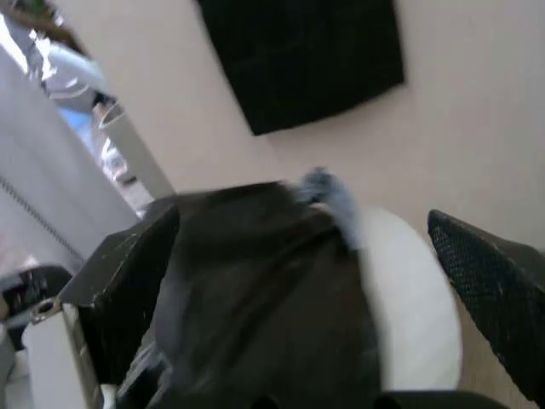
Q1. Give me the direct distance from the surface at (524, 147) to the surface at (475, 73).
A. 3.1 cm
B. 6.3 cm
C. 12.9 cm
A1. C.

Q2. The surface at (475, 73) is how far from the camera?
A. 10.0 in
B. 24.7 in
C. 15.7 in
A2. C.

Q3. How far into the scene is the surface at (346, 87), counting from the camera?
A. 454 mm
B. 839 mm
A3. A.

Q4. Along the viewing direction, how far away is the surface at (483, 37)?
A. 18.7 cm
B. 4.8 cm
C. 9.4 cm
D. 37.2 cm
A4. D.

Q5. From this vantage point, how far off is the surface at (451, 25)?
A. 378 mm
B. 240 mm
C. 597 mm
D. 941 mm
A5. A.

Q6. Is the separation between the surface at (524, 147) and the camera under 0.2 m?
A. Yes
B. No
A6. B.

